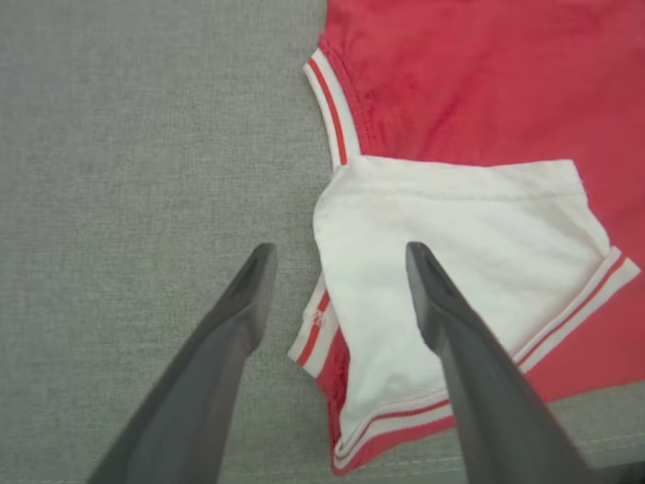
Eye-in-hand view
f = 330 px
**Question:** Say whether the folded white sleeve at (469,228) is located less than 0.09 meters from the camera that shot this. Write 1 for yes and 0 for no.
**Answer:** 0

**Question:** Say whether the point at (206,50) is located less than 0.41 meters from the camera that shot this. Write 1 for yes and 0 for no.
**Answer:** 1

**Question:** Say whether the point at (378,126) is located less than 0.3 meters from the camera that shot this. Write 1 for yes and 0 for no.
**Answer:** 1

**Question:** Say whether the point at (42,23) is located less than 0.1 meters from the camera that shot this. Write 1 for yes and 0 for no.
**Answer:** 0

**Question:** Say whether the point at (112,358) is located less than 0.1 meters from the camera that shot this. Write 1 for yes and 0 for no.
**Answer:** 0

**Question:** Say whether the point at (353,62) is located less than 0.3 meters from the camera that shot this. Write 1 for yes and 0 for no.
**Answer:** 1

